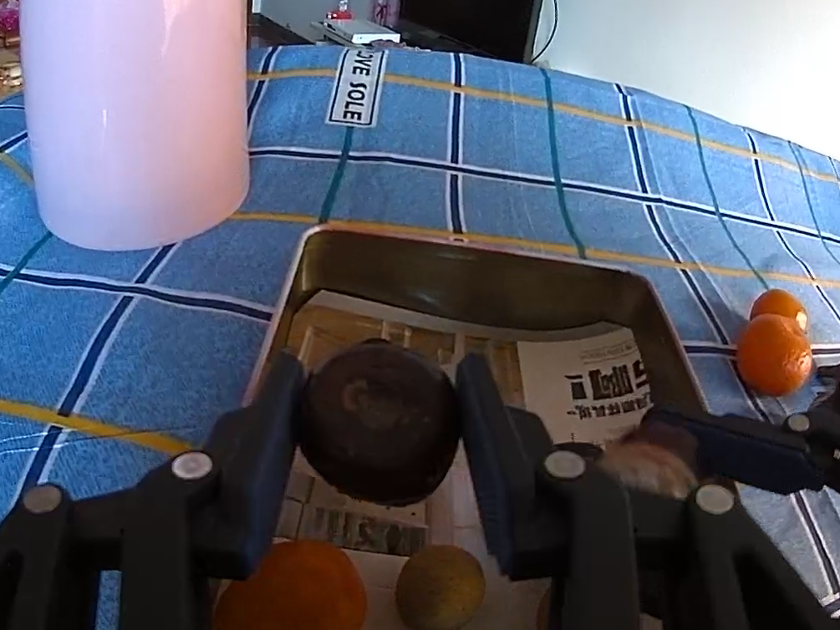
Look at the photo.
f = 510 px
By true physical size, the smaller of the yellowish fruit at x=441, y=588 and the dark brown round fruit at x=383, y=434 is the yellowish fruit.
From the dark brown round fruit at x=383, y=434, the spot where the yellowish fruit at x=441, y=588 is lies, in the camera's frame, 1 inch right, 2 inches down and 0 inches forward.
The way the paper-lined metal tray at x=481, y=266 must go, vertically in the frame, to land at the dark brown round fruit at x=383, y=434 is down.
